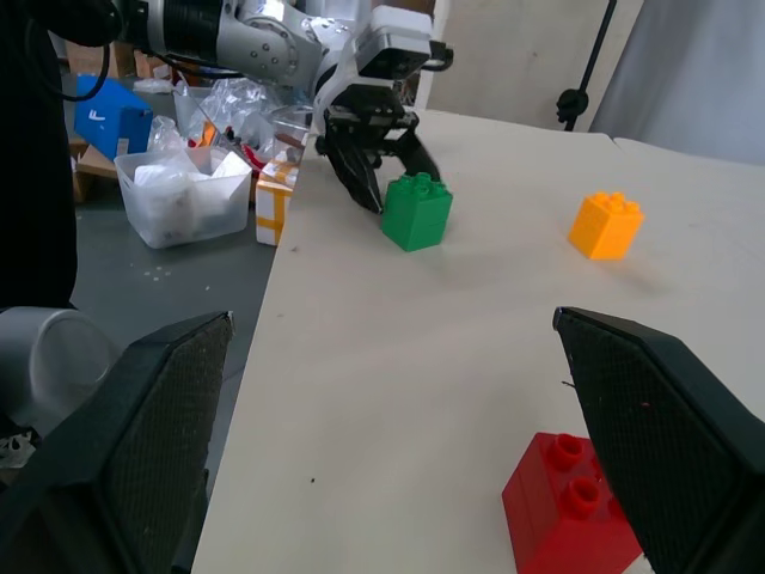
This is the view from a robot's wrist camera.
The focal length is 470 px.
Question: Would moving the red cube at <567, 523> rightward in the camera view bring it horizontally closer to the green cube at <418, 202>? Format: JSON
Answer: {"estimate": "no"}

Question: Of the green cube at <418, 202> or the red cube at <567, 523>, which would a right-moving sweep hit last? Format: JSON
Answer: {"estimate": "the red cube"}

Question: Sorting items by how far they are from the camera, closest first, does the red cube at <567, 523> come after the green cube at <418, 202>? Format: JSON
Answer: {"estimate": "no"}

Question: In top-left-origin pixel coordinates, is the y of the orange-yellow cube at <606, 224> minus the y of the red cube at <567, 523> positive or negative? Format: JSON
Answer: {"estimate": "negative"}

Question: Assuming they are the same real size, which would fill more of this camera's frame, the orange-yellow cube at <606, 224> or the red cube at <567, 523>? Format: JSON
Answer: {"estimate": "the red cube"}

